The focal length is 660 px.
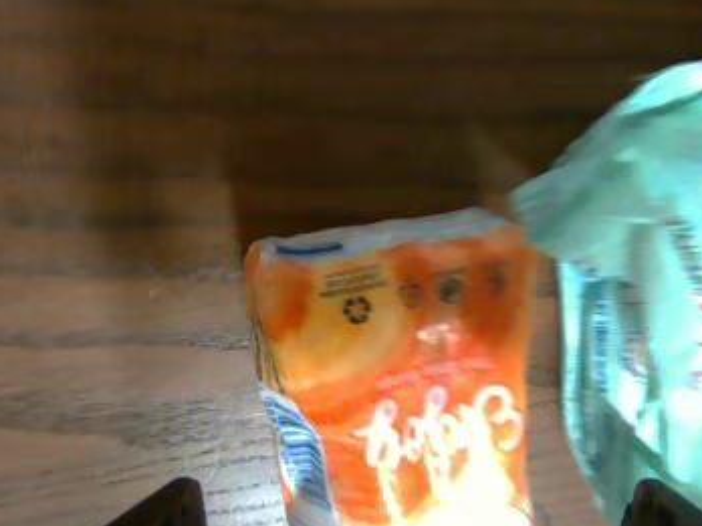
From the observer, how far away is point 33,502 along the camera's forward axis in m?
0.14

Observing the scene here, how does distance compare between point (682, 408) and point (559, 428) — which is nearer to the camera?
point (682, 408)

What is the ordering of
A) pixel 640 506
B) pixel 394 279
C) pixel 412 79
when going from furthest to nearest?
pixel 412 79 → pixel 394 279 → pixel 640 506

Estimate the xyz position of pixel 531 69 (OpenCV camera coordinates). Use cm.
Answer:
(3.9, -4.2, 13.9)

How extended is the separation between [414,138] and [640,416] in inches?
2.98

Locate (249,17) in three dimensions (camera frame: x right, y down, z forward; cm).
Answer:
(-1.9, -4.8, 13.1)

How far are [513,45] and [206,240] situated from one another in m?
0.08

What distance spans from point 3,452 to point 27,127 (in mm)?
66

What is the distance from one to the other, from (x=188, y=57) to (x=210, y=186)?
0.082 ft

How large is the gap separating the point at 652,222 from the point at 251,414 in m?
0.09

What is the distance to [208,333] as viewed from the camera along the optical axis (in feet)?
0.46

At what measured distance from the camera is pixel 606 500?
0.14m

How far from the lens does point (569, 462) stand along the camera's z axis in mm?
156

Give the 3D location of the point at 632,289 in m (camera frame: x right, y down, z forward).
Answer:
(0.050, 0.005, 0.113)

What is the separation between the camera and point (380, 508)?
115 millimetres

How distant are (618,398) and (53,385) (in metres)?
0.12

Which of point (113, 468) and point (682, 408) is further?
point (113, 468)

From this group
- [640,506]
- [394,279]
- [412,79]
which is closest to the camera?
[640,506]

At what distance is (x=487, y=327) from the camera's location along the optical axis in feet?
0.37

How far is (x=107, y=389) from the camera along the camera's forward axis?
5.50 inches

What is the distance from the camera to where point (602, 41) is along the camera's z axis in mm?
140

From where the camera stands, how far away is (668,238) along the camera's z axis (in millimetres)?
102

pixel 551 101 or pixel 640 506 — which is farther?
pixel 551 101
